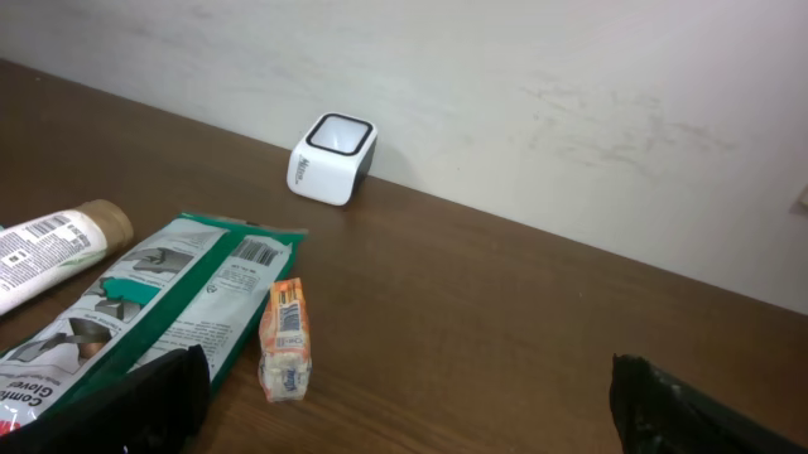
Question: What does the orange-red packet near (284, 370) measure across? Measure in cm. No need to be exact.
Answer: It's about 3 cm across.

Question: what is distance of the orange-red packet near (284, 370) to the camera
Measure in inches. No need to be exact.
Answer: Approximately 10 in.

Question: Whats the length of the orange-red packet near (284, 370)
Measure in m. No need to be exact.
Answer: Best guess, 0.08 m.

